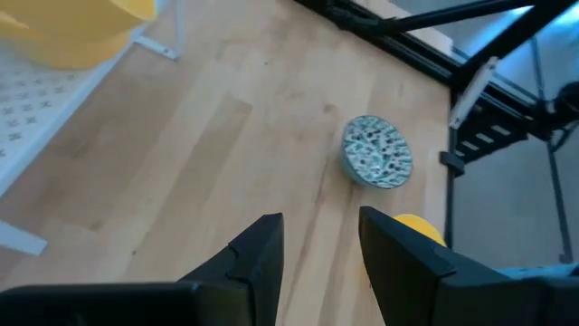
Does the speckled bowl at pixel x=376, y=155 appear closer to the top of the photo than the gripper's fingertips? Yes.
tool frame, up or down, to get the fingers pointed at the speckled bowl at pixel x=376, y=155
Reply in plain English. Go down.
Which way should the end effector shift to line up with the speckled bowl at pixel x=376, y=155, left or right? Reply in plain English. Confirmed: right.
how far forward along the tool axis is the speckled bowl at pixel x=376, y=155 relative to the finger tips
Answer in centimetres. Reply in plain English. Approx. 36.6 cm.
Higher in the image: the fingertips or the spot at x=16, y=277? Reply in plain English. The fingertips are higher in the image.
